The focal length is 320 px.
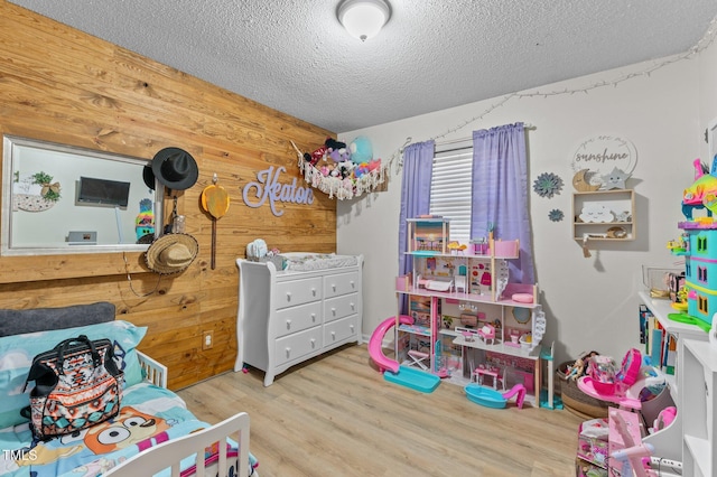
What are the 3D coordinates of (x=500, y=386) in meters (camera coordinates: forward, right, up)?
(2.56, 1.15, -1.20)

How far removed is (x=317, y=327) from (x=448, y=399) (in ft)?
4.26

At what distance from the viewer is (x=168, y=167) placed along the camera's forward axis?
2.32 metres

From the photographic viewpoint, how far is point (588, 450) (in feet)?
5.38

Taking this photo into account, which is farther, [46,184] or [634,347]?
[634,347]

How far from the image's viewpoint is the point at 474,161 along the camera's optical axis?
2893 millimetres

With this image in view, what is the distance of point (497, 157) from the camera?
2760 millimetres

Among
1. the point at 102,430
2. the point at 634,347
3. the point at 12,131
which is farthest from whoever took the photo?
the point at 634,347

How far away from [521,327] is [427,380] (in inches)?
35.2

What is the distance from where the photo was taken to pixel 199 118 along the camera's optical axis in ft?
8.46

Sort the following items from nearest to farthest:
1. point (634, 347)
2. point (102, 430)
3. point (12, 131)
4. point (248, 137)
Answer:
point (102, 430) → point (12, 131) → point (634, 347) → point (248, 137)

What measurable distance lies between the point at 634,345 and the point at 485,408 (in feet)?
3.86

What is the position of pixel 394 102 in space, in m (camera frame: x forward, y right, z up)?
(2.98, 0.34, 1.29)

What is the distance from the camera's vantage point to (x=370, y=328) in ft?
11.9

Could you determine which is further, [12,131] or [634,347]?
[634,347]

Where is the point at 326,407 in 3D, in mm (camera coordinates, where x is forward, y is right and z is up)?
(2279, -231, -1217)

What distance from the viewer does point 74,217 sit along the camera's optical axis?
6.42 ft

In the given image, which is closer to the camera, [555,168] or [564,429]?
[564,429]

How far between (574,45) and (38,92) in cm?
330

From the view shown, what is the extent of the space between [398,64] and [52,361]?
263 centimetres

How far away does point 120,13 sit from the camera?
1827 millimetres

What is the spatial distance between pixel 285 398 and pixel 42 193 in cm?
205

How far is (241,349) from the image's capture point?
2.87m
